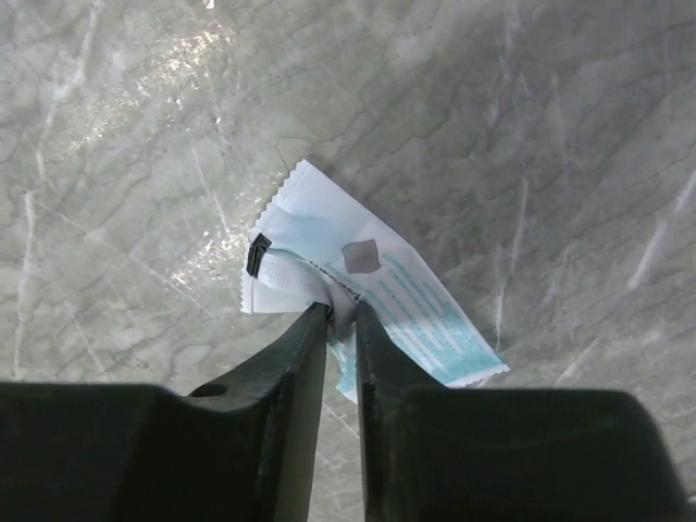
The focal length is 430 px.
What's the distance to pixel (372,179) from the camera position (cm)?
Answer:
approximately 12.6 centimeters
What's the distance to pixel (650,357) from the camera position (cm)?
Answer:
approximately 16.0 centimeters
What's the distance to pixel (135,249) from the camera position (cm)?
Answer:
approximately 14.0 centimeters
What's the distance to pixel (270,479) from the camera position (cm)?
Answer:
approximately 6.2 centimeters
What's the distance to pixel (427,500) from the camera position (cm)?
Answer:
approximately 2.9 centimeters
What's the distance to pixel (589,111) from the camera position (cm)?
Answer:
approximately 11.5 centimeters
